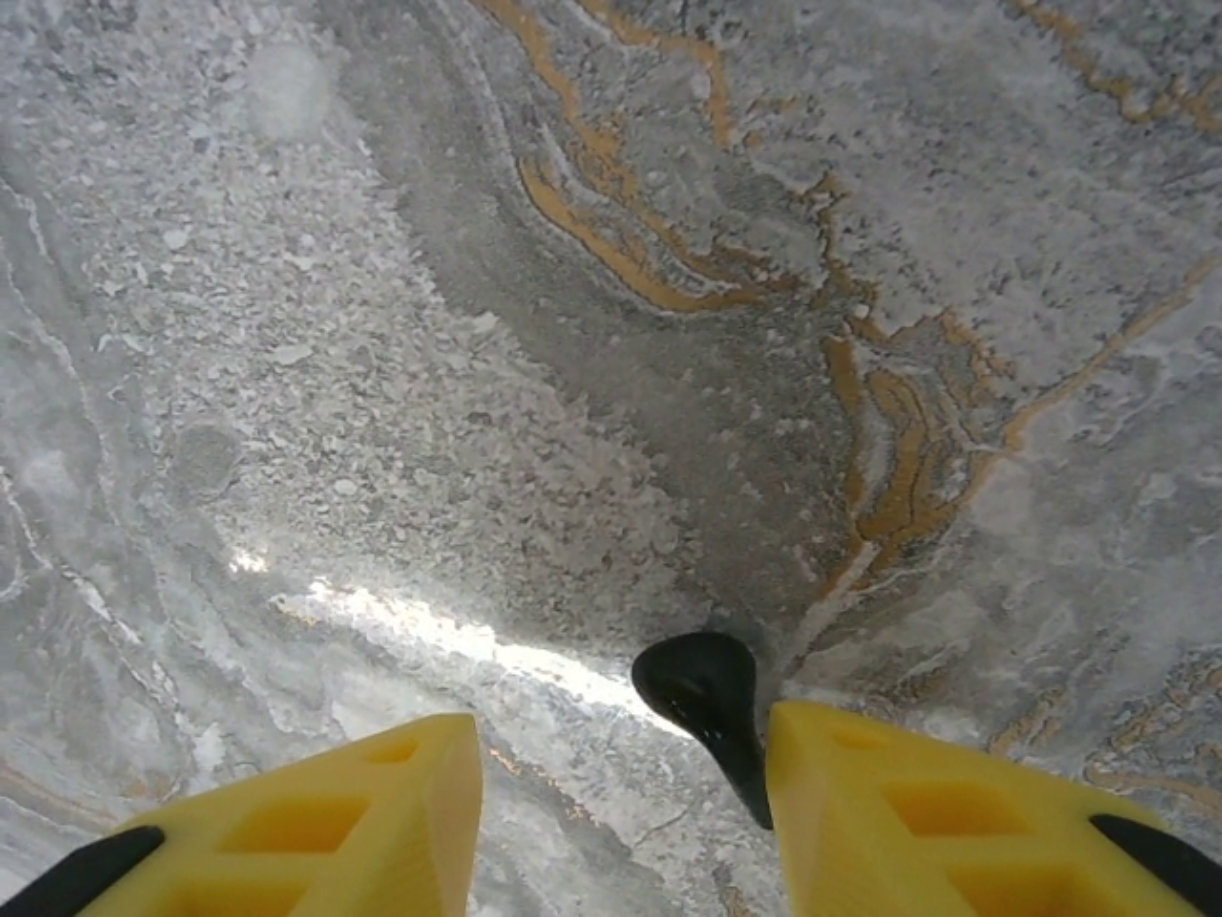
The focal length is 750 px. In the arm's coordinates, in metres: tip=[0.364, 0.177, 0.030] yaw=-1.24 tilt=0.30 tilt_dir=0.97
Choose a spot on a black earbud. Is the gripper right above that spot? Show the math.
Black earbud: pixel (694, 679)
Where the gripper would land: (636, 695)
Offset right in the picture ≈ 0.008 m
Offset up in the picture ≈ 0.005 m
Picture right, in the arm's axes = (cos(yaw), sin(yaw)) = (cos(-1.24), sin(-1.24)) = (0.325, -0.946)
Picture up, in the arm's axes = (-sin(yaw), cos(yaw)) = (0.946, 0.325)
Move = offset right · picture right + offset up · picture up = 0.008 · (0.325, -0.946) + 0.005 · (0.946, 0.325) = (0.007, -0.006) m
Target = tip + move = (0.364, 0.177) + (0.007, -0.006) = (0.371, 0.171) m
Length of the move = √(0.007² + (-0.006)²) = 0.009 m
Lined up (within 0.02 m)? 0.009 < 0.02, so yes
